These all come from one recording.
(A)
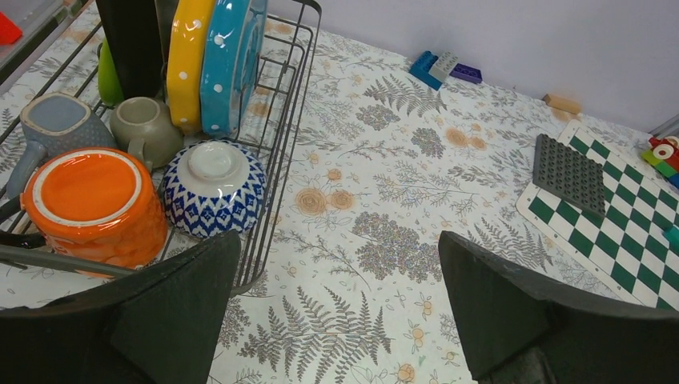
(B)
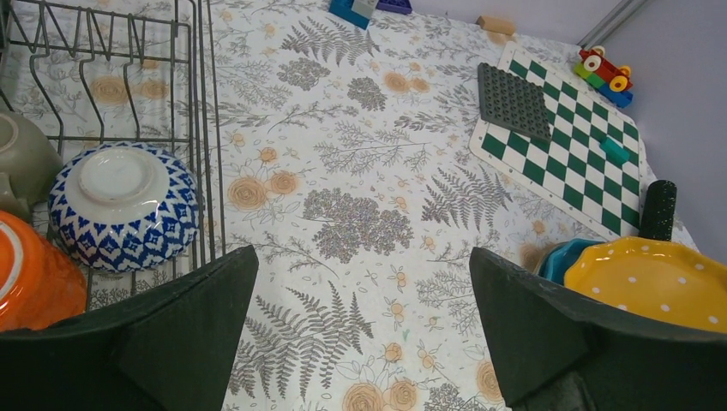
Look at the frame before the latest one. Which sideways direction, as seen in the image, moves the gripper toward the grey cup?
left
